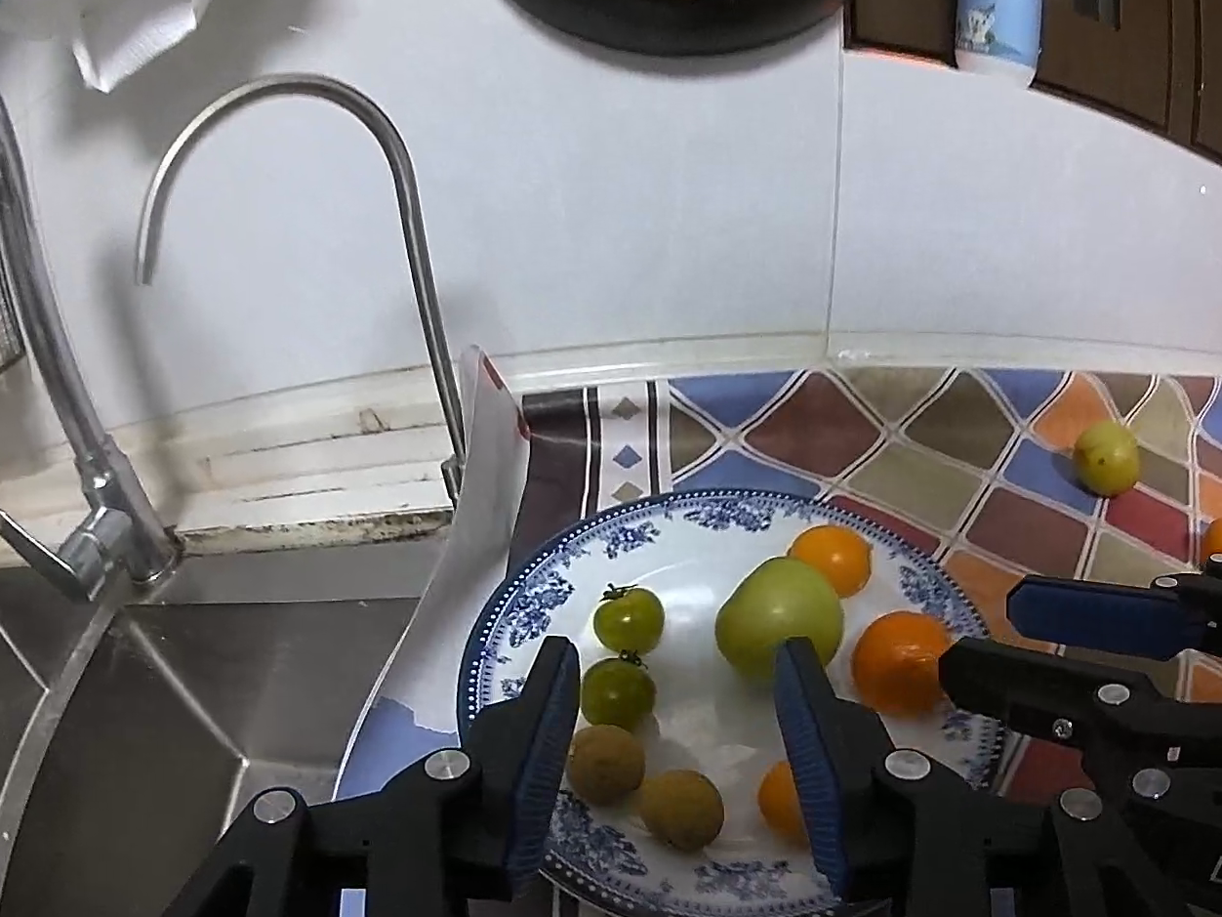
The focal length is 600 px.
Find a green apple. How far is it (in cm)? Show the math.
Position in the image: (783, 602)
Endpoints: (737, 670), (826, 580)
Apparent span = sqrt((826 - 737)^2 + (670 - 580)^2) = 127 px
Actual span: about 4.6 cm
Depth = focal length * actual span / apparent span = 600 * 4.6 / 127 = 21.7 cm
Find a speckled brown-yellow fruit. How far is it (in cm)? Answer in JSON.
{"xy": [680, 804], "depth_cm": 16.5}
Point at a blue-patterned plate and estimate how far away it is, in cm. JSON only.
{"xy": [696, 544], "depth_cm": 29.0}
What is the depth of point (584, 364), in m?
0.365
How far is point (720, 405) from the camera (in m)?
0.356
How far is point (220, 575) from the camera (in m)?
0.308
